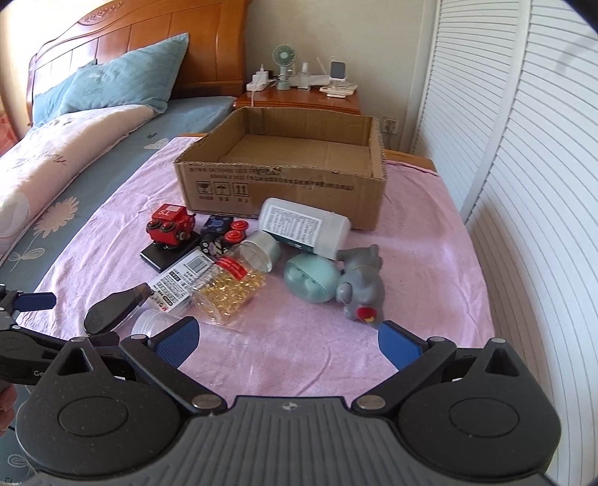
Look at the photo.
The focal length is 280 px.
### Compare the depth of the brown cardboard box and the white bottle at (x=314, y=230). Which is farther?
The brown cardboard box.

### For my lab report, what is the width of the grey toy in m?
0.038 m.

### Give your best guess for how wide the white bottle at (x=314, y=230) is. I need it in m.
0.041 m.

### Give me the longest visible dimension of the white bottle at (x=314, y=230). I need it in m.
0.087 m.

